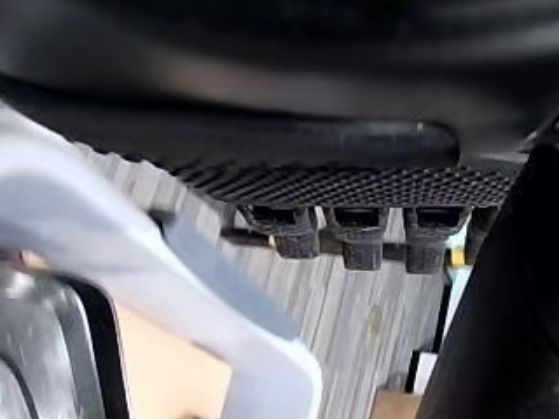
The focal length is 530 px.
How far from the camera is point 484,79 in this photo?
0.169 feet

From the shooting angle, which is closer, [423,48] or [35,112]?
[423,48]

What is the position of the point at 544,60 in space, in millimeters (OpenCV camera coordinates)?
(25, -14, 48)

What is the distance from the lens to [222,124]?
0.066 meters

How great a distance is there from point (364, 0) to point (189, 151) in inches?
1.16

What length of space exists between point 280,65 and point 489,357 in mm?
40

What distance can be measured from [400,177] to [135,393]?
0.428m

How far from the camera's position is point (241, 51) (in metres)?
0.057

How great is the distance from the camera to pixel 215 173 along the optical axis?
3.45 inches

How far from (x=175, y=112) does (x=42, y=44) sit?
1.3 cm

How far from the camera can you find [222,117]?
0.066m

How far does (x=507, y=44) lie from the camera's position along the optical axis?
4.8 cm

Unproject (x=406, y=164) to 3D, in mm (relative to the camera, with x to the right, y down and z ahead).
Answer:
(16, -6, 65)

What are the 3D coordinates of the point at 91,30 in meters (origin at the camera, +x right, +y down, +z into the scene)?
(-0.017, -0.016, 0.059)

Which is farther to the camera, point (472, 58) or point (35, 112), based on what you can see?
point (35, 112)

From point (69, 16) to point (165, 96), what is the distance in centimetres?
1.1

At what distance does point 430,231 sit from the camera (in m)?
0.122

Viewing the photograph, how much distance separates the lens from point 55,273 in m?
0.362

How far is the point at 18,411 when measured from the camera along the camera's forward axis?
1.146 feet
